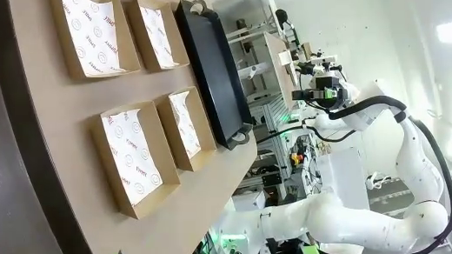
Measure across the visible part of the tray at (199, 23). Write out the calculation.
Physical size ≈ 41.6 cm
Edges: (192, 2), (239, 143)
Size in the image = √((239 − 192)² + (143 − 2)²) = 149 px
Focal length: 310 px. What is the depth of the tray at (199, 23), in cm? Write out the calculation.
Depth = focal length × physical size / size in the image = 310 × 41.6 / 149 = 86.6 cm
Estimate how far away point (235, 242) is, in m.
0.962
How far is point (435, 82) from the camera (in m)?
3.080
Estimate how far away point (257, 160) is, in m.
2.592
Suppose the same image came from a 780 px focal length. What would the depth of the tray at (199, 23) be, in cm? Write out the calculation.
Depth = focal length × physical size / size in the image = 780 × 41.6 / 149 = 217.8 cm
